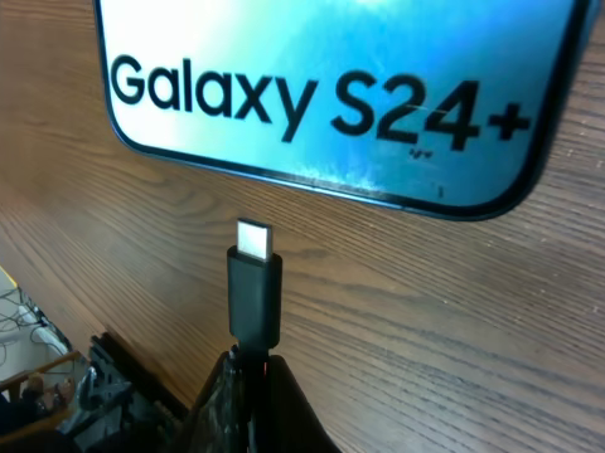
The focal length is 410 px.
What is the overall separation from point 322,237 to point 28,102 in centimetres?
51.0

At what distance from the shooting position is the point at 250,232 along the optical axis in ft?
0.279

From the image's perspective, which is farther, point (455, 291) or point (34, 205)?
point (34, 205)

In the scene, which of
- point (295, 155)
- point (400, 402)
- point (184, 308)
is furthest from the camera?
point (184, 308)

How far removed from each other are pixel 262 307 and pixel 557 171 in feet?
0.631

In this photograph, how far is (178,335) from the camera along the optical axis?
1.271 feet

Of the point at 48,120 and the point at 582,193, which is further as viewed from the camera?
the point at 48,120

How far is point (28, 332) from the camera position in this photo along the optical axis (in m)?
2.696

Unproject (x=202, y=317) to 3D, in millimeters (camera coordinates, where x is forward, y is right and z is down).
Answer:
(367, -92, 84)

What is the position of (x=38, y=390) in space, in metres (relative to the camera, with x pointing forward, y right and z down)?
(2.037, -1.404, 0.877)

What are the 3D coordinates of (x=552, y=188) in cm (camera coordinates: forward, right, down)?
(21.7, 12.5, -1.9)

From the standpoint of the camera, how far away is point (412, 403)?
26.5 cm

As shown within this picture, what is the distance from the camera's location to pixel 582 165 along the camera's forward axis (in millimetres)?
210

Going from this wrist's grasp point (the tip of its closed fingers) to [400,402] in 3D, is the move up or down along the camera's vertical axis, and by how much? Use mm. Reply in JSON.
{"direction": "down", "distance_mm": 78}

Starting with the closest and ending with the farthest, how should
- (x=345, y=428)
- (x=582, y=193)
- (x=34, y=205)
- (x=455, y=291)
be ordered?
(x=582, y=193), (x=455, y=291), (x=345, y=428), (x=34, y=205)

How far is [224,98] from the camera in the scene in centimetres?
6.4

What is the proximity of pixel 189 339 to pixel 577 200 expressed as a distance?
1.036ft

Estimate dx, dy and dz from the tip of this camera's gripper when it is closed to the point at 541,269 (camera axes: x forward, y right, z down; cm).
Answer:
(12.8, 13.2, -1.2)

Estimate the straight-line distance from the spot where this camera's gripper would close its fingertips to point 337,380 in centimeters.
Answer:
21.5

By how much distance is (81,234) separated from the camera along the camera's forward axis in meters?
0.481

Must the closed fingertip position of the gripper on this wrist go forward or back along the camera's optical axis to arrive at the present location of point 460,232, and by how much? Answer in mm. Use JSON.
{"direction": "forward", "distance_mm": 149}

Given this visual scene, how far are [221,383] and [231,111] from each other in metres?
0.049

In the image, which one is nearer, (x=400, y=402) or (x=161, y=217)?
(x=400, y=402)

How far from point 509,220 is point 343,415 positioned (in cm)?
17.2

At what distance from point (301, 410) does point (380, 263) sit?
20.9 cm

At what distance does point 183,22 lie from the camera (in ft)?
0.204

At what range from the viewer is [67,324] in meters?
0.516
